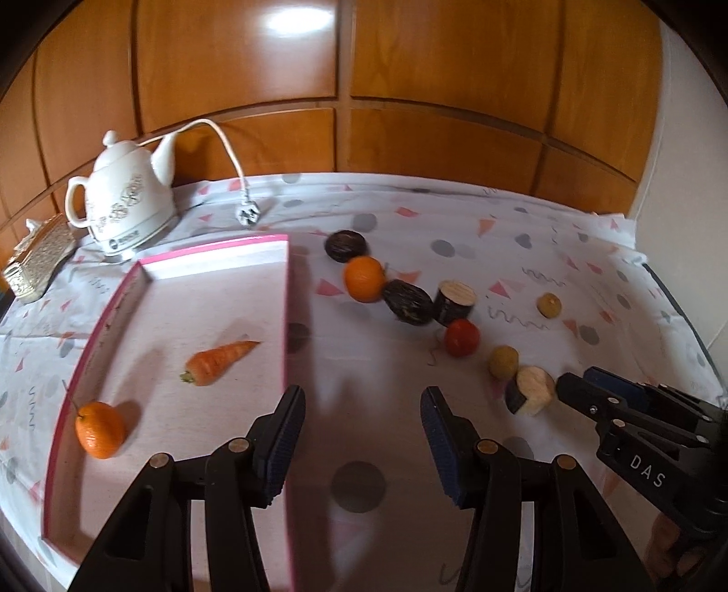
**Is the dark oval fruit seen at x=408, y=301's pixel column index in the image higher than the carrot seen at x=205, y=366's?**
yes

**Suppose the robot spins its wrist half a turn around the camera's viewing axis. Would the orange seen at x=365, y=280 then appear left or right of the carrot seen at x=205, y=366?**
left

